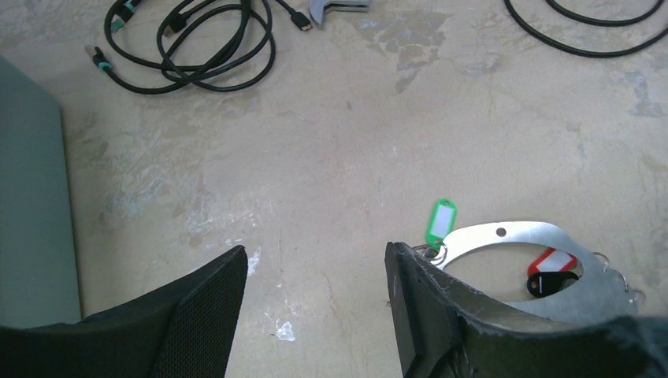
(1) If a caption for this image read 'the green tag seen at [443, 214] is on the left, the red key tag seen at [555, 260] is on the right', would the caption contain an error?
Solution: no
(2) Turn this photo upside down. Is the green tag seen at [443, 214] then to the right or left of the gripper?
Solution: left
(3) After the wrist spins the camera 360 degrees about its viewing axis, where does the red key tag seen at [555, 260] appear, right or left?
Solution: right
